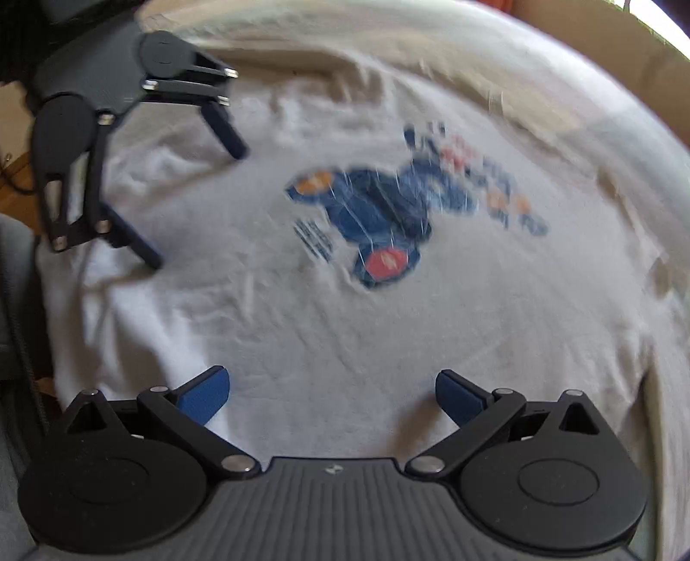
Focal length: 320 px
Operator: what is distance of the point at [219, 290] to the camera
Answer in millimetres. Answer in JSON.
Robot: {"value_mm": 172}
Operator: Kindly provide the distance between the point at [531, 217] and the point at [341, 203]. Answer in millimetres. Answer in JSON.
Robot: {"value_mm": 144}
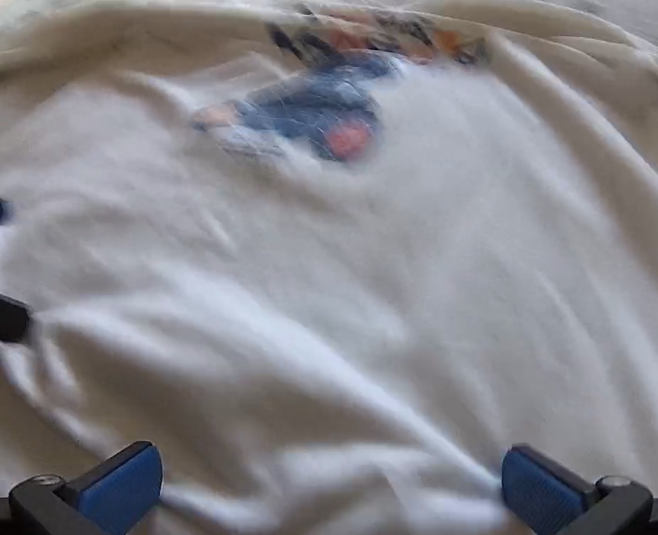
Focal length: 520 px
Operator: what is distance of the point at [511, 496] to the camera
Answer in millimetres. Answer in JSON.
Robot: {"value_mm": 129}
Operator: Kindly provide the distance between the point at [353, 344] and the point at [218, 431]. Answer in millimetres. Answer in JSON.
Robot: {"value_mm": 53}
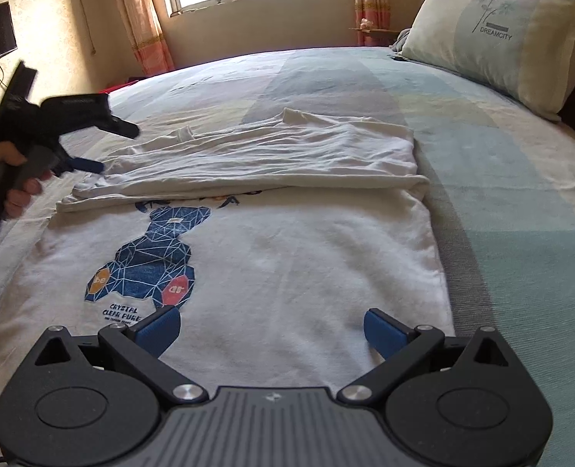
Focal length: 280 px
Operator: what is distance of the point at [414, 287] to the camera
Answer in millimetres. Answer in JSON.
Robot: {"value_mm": 160}
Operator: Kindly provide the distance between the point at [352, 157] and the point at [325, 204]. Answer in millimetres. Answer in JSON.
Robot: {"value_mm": 60}
